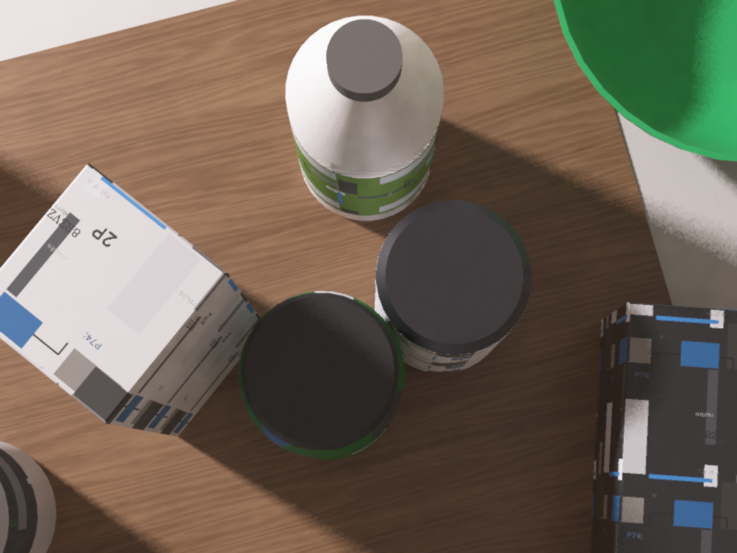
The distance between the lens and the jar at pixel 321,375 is 57.6 centimetres.
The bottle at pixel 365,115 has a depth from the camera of 57.9 centimetres.
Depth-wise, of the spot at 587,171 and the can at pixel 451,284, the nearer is the can at pixel 451,284.
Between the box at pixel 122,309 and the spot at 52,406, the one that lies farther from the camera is the spot at 52,406.
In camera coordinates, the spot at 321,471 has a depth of 70.9 centimetres.
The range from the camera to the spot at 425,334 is 59.6 centimetres.
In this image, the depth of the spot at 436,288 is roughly 59.9 centimetres.
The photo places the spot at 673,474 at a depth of 63.2 centimetres.
